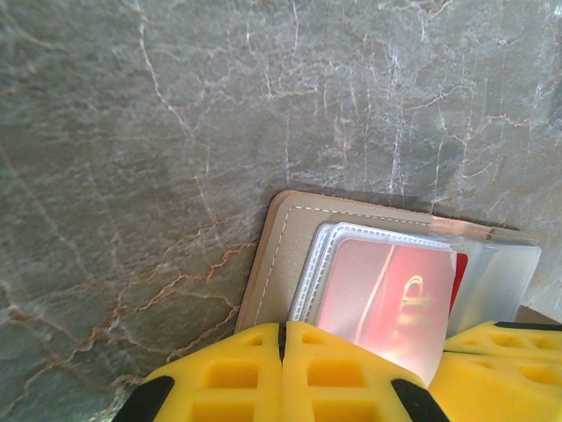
[INFO] excess range of the holder at (270, 265) relative to the spot at (103, 48) (inches): 1.1
[INFO] the spot at (183, 13) vs the spot at (520, 83) closest: spot at (183, 13)
[INFO] depth of the spot at (126, 262) (inches): 2.7
[INFO] the spot at (242, 84) depth (from camera) (inches): 2.7
[INFO] depth of the spot at (161, 94) (inches): 2.4
[INFO] depth of the spot at (437, 135) (inches): 4.2
